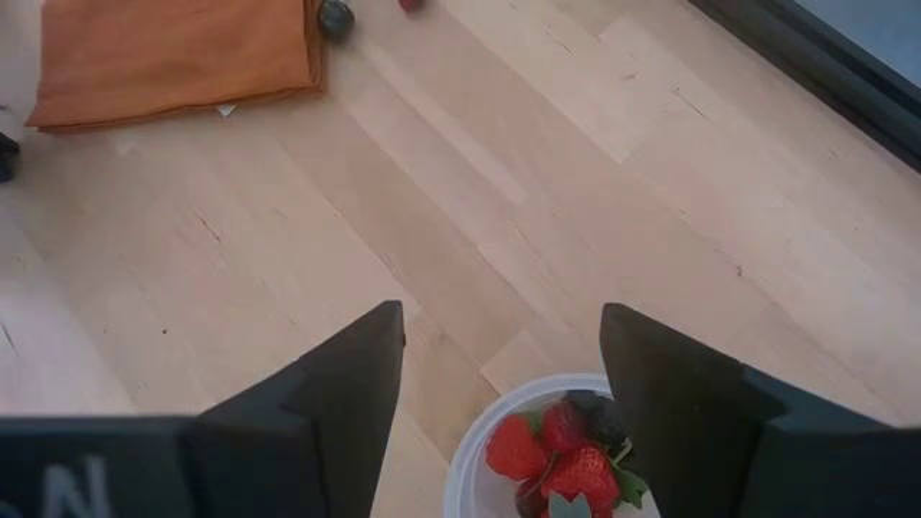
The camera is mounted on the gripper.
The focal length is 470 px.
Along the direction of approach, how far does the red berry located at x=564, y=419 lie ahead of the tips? ~7 cm
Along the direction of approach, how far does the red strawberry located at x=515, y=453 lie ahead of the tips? ~7 cm
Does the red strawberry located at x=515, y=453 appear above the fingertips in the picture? no
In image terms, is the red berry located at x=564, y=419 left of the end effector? no
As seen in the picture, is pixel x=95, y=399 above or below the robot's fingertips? below
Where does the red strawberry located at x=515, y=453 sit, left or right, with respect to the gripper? right
